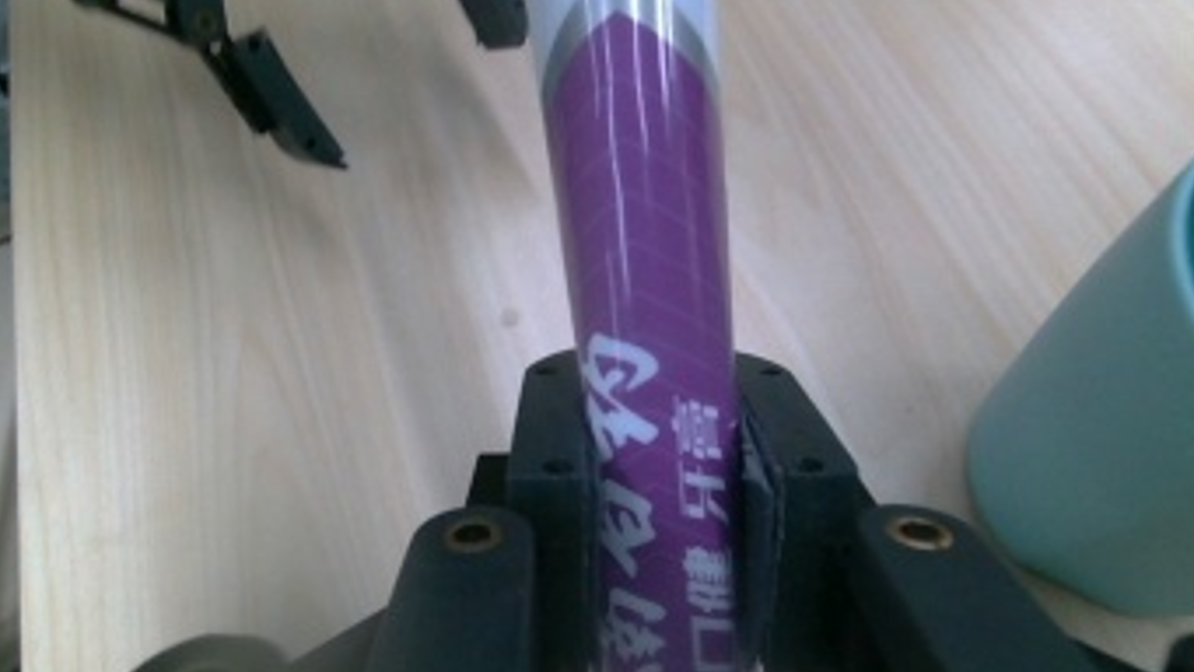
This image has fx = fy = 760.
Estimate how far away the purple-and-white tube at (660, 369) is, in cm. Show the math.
Actual span: about 1.7 cm
Edges: (582, 375), (732, 364)
Span in the image = sqrt((732 - 582)^2 + (375 - 364)^2) = 150 px
Depth = focal length * actual span / span in the image = 760 * 1.7 / 150 = 8.6 cm
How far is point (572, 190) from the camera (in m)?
0.085
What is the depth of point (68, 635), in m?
0.198
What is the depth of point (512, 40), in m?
0.241
